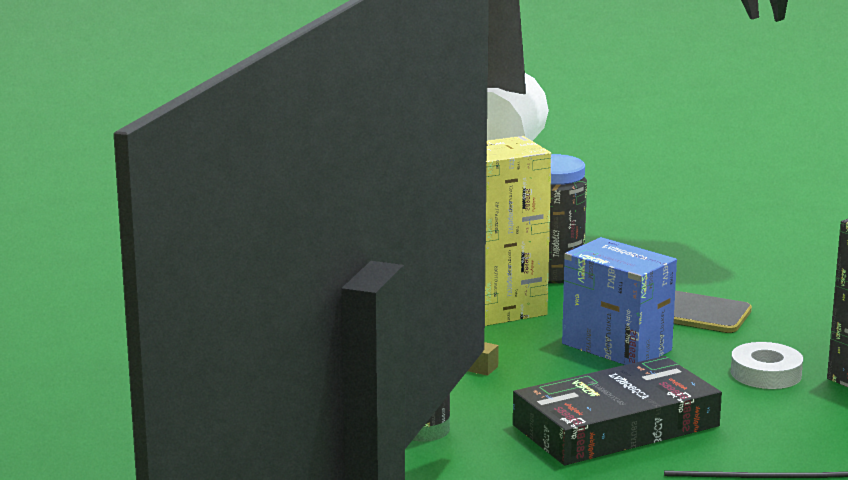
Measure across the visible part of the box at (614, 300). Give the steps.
Physical size ≈ 11.1 cm
Edges: (563, 298), (674, 304)
Size in pixels = √((674 - 563)² + (304 - 298)²) = 111 px
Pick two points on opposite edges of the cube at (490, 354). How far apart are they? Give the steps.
Physical size ≈ 3.2 cm
Edges: (480, 373), (497, 345)
Size in pixels = √((497 - 480)² + (373 - 345)²) = 33 px
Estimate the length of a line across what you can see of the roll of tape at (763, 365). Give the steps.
Physical size ≈ 6.8 cm
Edges: (731, 365), (802, 365)
Size in pixels = 802 - 731 = 71 px
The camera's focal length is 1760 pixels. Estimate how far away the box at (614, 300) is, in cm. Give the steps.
Distance = focal length · physical size / size in pixels = 1760 · 11.1 / 111 = 176.0 cm
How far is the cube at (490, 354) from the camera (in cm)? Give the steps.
Distance = focal length · physical size / size in pixels = 1760 · 3.2 / 33 = 170.7 cm
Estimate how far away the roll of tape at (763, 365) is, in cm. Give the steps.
Distance = focal length · physical size / size in pixels = 1760 · 6.8 / 71 = 168.6 cm
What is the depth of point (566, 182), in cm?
190.9
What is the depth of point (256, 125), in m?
1.035
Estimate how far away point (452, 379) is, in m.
1.468
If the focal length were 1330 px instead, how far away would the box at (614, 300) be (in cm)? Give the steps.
Distance = focal length · physical size / size in pixels = 1330 · 11.1 / 111 = 133.0 cm
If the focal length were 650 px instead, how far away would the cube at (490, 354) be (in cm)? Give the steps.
Distance = focal length · physical size / size in pixels = 650 · 3.2 / 33 = 63.0 cm
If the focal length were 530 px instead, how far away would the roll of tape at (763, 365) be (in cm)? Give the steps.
Distance = focal length · physical size / size in pixels = 530 · 6.8 / 71 = 50.8 cm
